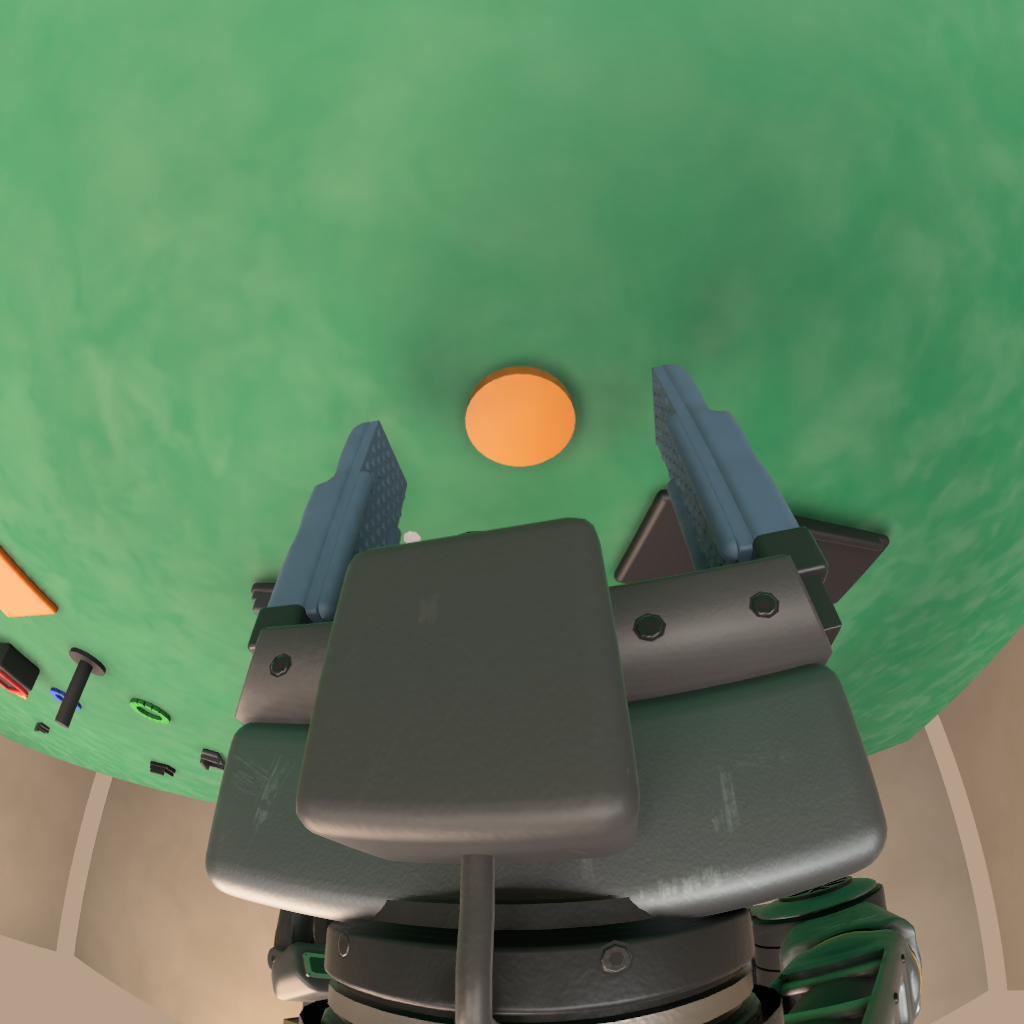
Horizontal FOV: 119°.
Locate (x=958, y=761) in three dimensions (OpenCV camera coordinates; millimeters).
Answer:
(1614, 902, 1096)

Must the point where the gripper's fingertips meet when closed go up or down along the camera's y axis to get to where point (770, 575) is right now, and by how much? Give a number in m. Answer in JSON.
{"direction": "down", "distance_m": 0.037}

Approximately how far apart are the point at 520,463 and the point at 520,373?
0.127 ft

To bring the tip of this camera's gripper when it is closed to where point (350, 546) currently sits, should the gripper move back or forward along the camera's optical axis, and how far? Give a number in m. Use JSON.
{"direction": "back", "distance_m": 0.042}

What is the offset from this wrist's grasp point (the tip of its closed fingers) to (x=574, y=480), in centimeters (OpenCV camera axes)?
(2.3, 1.4, 4.8)

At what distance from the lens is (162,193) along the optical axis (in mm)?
113

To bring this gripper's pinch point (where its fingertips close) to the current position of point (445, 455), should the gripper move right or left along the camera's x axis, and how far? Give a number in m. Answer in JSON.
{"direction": "left", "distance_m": 0.029}

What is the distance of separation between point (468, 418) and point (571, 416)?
37 millimetres

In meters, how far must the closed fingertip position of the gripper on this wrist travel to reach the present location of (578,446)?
0.043

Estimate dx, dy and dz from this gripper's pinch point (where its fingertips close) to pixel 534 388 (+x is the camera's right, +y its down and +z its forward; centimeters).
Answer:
(0.5, -1.6, 1.2)

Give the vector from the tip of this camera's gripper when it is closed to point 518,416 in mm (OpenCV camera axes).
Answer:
(0, -7, 20)

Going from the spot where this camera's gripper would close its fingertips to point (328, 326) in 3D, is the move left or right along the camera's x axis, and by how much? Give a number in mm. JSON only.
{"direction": "left", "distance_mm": 66}

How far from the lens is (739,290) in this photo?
0.146 metres

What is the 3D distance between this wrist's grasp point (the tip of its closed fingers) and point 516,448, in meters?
0.029

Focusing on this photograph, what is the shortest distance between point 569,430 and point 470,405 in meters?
0.038

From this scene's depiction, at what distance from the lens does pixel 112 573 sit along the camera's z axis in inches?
9.86

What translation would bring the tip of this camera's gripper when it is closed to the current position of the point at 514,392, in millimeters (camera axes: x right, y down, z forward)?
(-2, -15, 13)

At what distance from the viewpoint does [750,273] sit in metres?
0.141

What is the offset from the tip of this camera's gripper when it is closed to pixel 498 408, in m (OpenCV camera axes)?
(-0.007, -0.010, 0.017)

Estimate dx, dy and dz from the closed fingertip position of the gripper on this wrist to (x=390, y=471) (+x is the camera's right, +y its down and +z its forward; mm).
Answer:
(-42, 14, -1)
